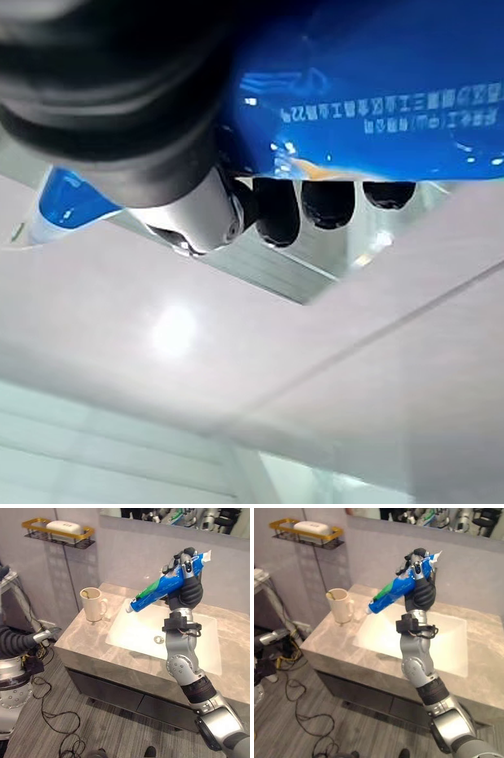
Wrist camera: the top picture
Operator: How far back from the lens is the point at (382, 345) in m? Answer in a sentence.
Robot: The point at (382, 345) lies at roughly 0.897 m from the camera.
Operator: Range to the point at (190, 179) in m? Answer in a sentence.
Robot: The z-distance from the camera to the point at (190, 179) is 0.078 m.
Operator: Find the depth of the point at (262, 225). I need it in m. Answer in a sentence.
Robot: Along the camera's viewing axis, the point at (262, 225) is 0.129 m out.
